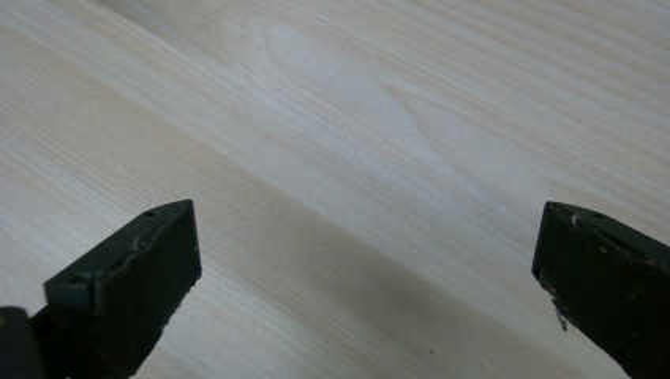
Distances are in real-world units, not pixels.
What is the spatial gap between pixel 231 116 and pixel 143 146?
0.044 meters

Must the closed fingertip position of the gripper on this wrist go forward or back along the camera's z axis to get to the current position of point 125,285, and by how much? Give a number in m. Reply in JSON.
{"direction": "back", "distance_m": 0.049}

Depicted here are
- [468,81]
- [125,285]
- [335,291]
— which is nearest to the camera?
[125,285]

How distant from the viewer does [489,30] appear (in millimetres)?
173

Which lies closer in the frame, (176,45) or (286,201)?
(286,201)

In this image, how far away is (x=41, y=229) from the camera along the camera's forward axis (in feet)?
0.503

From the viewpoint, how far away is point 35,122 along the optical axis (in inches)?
6.59

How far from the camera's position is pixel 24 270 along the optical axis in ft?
0.489

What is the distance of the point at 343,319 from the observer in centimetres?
14.0

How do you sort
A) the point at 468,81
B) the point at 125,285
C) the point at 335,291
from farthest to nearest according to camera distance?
the point at 468,81 > the point at 335,291 > the point at 125,285

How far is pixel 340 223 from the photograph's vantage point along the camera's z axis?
15.0cm

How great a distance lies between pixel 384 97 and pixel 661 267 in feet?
0.413

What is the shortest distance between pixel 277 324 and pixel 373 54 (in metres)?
0.134

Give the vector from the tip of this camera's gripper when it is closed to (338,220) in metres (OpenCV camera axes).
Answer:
(-0.007, 0.007, 0.038)

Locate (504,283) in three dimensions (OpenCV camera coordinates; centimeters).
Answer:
(7.1, 3.9, 14.2)

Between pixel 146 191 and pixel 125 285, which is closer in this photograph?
pixel 125 285

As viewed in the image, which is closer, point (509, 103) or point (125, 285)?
point (125, 285)

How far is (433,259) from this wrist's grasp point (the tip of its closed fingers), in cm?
5.2

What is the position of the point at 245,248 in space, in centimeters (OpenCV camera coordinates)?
(-3.8, 2.6, 14.9)

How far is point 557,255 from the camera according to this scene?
0.078m

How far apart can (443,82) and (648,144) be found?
96 mm

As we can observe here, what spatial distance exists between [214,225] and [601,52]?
203mm

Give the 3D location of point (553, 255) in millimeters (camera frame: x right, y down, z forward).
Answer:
(51, 15, 79)

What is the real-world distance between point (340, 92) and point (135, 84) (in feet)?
0.338

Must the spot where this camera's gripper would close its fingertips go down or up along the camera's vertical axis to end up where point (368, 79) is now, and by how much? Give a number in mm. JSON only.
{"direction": "up", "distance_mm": 60}

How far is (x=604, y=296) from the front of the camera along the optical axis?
0.067 metres

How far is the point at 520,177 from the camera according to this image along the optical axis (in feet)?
0.503
